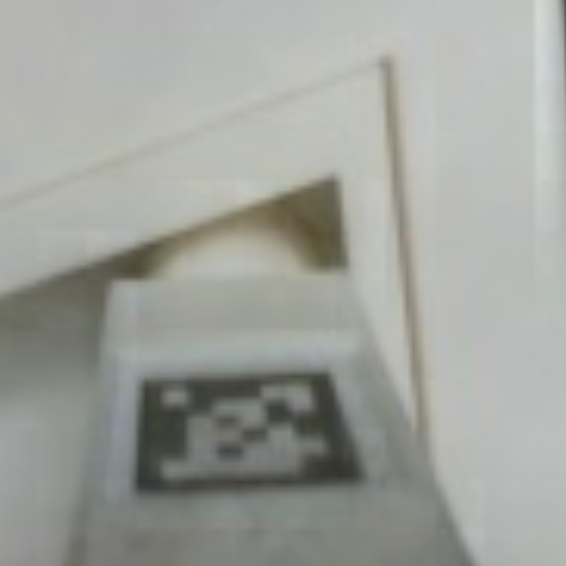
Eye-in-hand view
**Give me the depth of the surface at (x=469, y=3). Round it.**
~0.12m

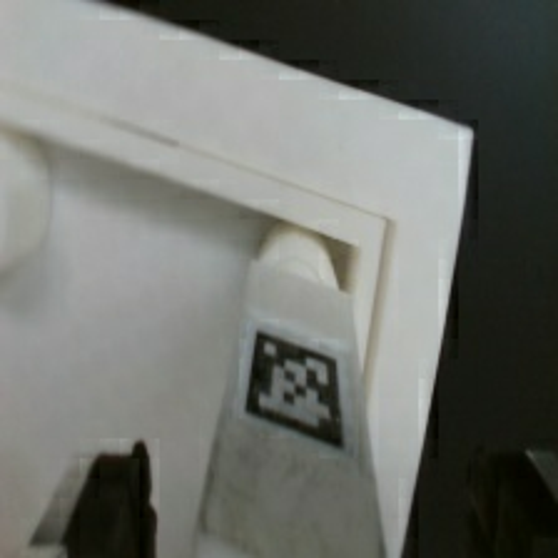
**Give me the depth of the surface at (x=150, y=133). Round it.**
~0.13m

